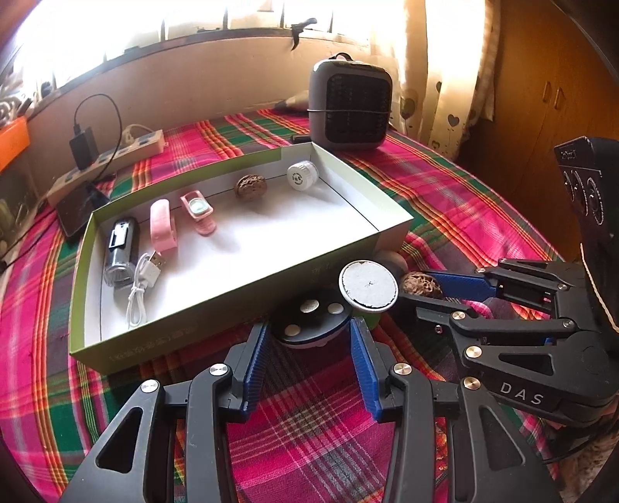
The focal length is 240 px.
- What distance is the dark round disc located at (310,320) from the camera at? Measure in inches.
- I'd say 5 inches.
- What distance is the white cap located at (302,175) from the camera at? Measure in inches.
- I'd say 8 inches.
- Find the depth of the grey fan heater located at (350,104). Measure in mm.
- 251 millimeters.
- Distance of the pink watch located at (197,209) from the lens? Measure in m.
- It's roughly 0.17 meters from the lens.
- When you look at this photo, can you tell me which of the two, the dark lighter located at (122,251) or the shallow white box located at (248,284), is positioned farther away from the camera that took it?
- Probably the dark lighter.
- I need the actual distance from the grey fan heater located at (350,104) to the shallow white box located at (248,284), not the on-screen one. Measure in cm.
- I'd say 27 centimeters.
